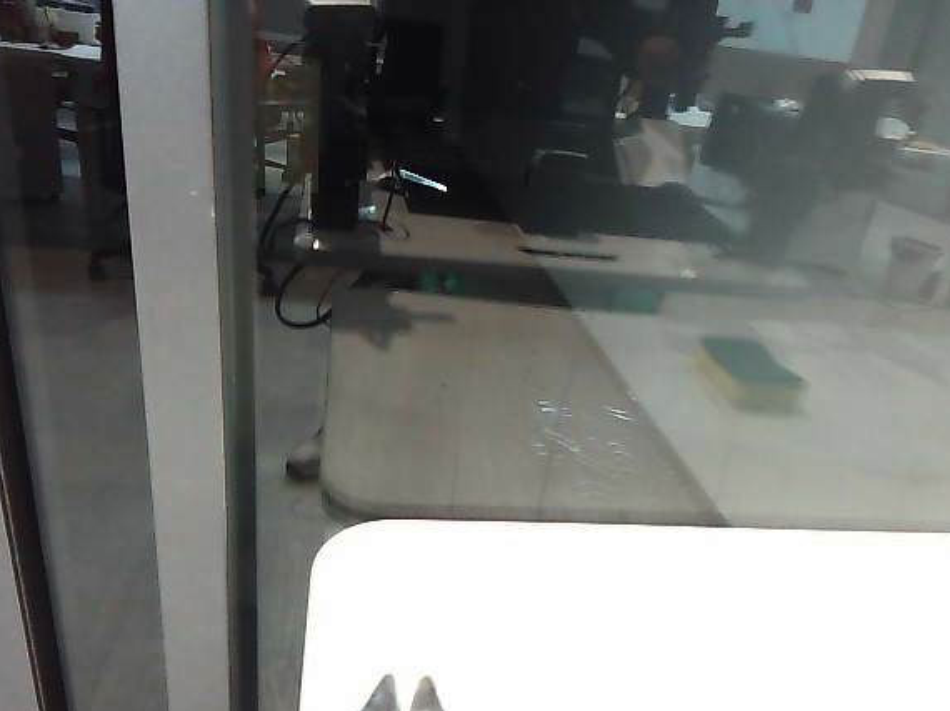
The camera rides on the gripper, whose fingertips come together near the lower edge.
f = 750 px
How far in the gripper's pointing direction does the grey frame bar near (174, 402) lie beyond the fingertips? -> 24.9cm
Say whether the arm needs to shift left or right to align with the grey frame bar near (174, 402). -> Left
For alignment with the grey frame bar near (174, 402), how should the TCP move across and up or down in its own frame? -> 13.8cm to the left and 9.5cm down
